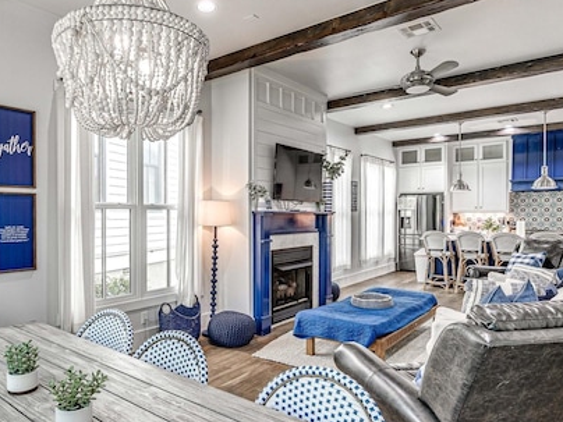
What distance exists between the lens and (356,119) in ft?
25.9

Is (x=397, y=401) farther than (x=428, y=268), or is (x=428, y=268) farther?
(x=428, y=268)

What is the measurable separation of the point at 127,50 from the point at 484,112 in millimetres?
7133

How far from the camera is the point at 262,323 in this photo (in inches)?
187

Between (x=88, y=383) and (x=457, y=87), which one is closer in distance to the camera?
(x=88, y=383)

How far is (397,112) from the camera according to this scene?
297 inches

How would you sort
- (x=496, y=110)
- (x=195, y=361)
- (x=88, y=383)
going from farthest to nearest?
(x=496, y=110) > (x=195, y=361) > (x=88, y=383)

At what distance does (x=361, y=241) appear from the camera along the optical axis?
863 cm

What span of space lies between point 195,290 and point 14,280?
1.89 metres

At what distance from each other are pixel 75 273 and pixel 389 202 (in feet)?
25.8

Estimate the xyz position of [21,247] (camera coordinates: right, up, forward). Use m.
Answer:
(-1.99, -0.28, 3.01)

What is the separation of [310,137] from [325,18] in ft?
7.32

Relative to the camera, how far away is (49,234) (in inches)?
127

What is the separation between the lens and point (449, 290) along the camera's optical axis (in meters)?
8.19

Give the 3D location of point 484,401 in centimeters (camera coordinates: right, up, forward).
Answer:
(75, -72, 172)

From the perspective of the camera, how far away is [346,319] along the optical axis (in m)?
3.82

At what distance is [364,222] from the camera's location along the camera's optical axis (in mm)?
8778

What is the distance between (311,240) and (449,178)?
17.0 feet

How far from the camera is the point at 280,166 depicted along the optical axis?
201 inches

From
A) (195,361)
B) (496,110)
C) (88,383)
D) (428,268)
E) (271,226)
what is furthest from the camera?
(428,268)

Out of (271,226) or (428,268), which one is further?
(428,268)

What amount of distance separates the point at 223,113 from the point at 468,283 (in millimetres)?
3181

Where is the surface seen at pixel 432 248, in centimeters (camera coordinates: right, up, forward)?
(272, -71, 839)
